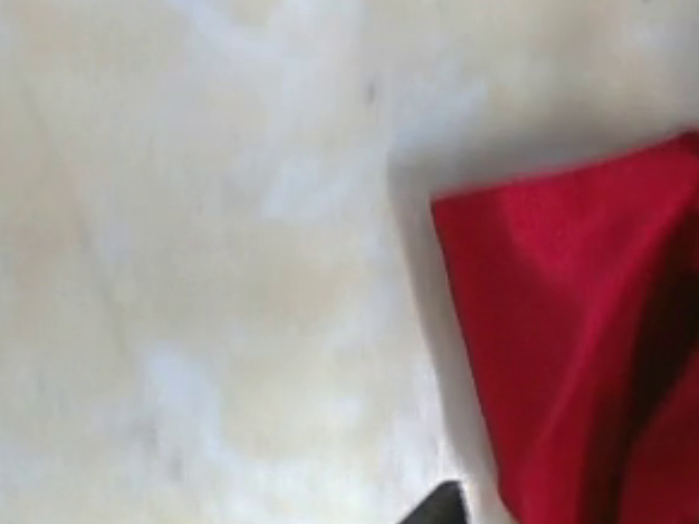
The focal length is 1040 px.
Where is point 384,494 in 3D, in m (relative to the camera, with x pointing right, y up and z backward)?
(0.008, -0.049, -0.217)

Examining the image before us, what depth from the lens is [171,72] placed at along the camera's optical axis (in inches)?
7.74

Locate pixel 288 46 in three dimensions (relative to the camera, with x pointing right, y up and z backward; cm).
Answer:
(-1.0, 3.9, -20.1)

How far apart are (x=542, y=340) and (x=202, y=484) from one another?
7.1cm

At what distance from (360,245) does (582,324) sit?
0.046 metres

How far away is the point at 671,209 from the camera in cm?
20.3

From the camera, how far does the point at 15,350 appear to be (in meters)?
0.196

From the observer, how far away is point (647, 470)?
8.19 inches

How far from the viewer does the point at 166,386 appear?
7.99 inches

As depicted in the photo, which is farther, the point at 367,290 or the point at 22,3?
the point at 367,290

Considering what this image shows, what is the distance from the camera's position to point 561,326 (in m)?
0.201

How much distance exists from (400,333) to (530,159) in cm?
4.5

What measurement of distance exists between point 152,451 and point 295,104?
7.0 cm

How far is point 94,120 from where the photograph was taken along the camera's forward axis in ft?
0.638

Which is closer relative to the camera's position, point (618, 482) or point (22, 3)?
point (22, 3)

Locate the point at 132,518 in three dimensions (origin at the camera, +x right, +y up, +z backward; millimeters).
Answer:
(-40, -49, -204)

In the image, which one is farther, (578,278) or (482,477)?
(482,477)

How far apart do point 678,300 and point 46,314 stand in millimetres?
120

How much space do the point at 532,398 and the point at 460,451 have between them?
2.3cm

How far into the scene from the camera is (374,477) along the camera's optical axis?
21.6 centimetres

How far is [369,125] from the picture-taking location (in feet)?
0.677
